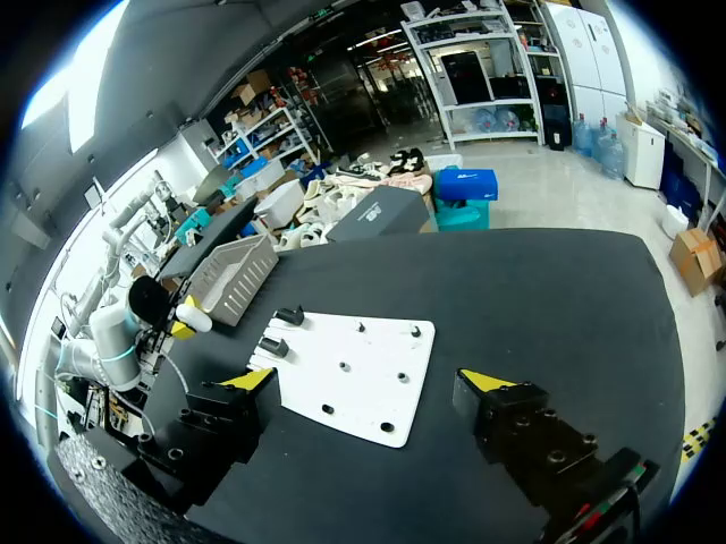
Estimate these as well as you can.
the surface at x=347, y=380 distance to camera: 284 millimetres
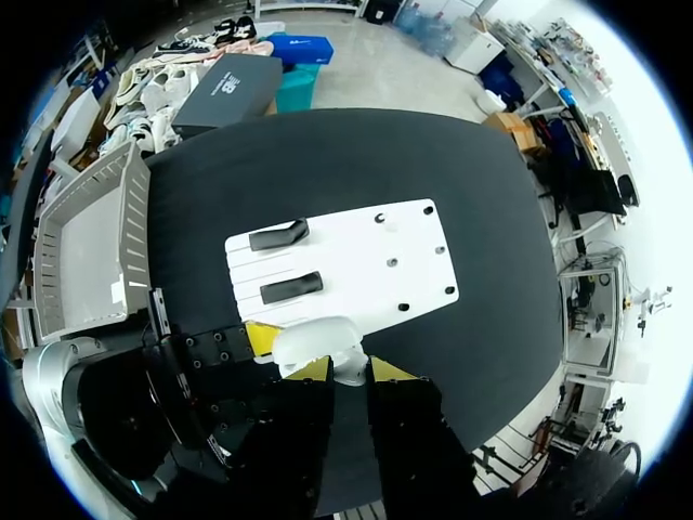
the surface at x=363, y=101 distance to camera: 1211 millimetres
